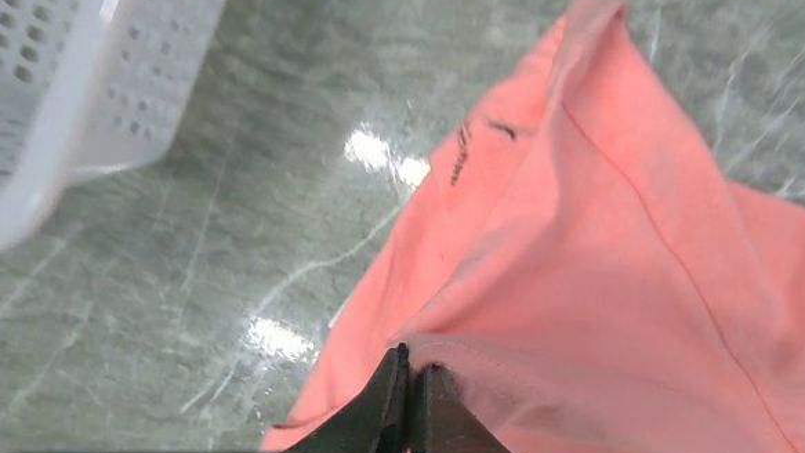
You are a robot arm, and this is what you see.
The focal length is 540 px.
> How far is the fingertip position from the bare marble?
~16.6 centimeters.
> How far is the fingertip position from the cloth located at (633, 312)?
~11.2 centimeters.
